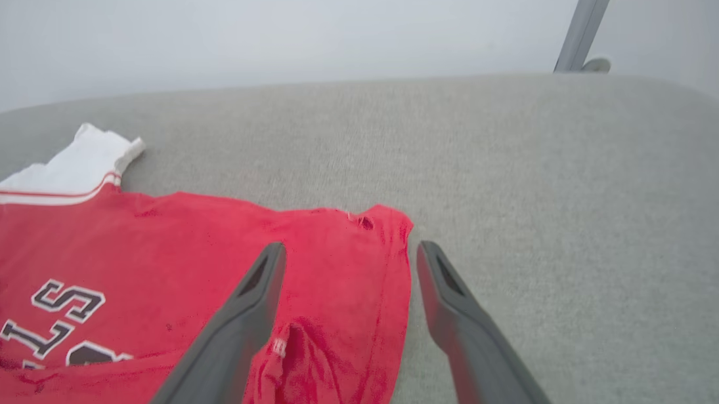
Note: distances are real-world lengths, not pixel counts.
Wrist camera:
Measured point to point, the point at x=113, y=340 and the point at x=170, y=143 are 8.2 inches apart.
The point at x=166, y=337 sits 8.3 inches from the camera.
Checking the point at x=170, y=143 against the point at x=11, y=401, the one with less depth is the point at x=11, y=401.
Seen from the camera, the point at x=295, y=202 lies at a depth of 10.7 inches.
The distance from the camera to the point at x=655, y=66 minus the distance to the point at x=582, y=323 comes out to 13.2 inches.
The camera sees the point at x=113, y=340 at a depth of 8.4 inches.
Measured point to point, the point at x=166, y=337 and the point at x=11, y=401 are 4.0 inches apart.
